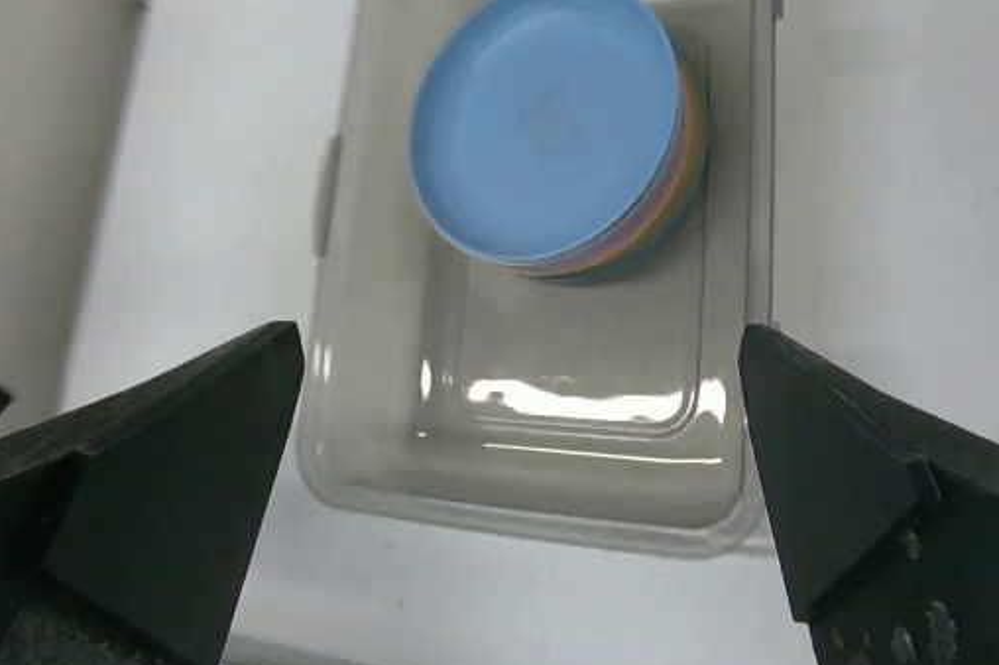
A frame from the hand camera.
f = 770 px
Q: What is the forward (approach-axis) distance from the jaw tips to the blue plate at (539, 113)?
A: 332 mm
Q: In this image, is the bin at (529, 504) less than 700 mm from the tips of the fingers? (yes/no)
A: Yes
